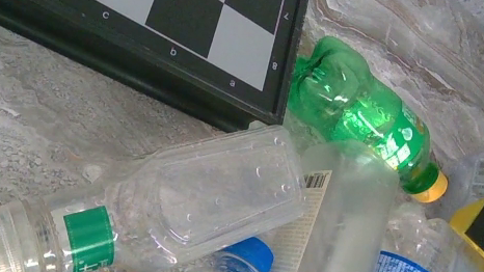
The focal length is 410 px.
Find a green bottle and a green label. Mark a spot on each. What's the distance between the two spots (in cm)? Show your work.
Green bottle: at (339, 99), depth ≈ 27.4 cm
Green label: at (89, 226), depth ≈ 17.7 cm
Offset across the image ≈ 15.2 cm
Depth offset = 27.4 - 17.7 = 9.7 cm
Distance = √(offset across the image² + depth offset²) = √(15.2² + 9.7²) = 18.0 cm
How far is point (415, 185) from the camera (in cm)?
32.4
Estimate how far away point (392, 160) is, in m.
0.289
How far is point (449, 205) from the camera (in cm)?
40.1
